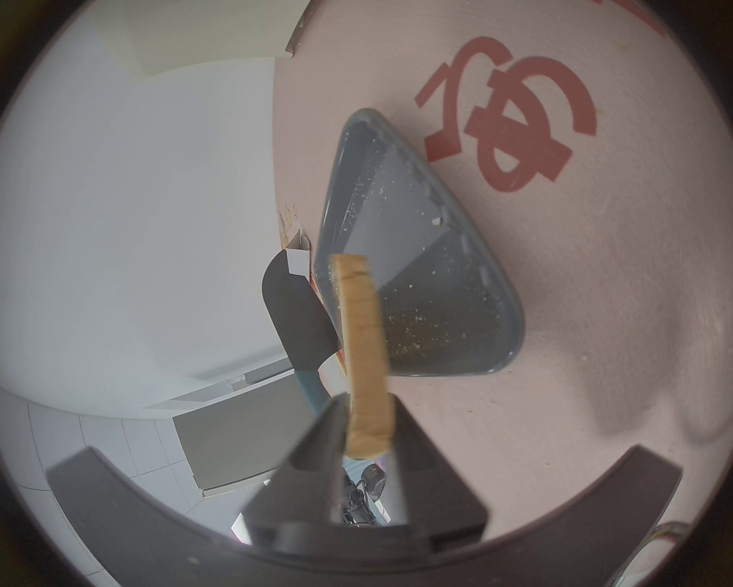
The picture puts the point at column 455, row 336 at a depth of 0.073m.
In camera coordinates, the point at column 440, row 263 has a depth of 0.070m.
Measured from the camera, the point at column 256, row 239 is 0.446m away.
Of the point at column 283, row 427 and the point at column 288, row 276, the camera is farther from the point at column 283, row 427.
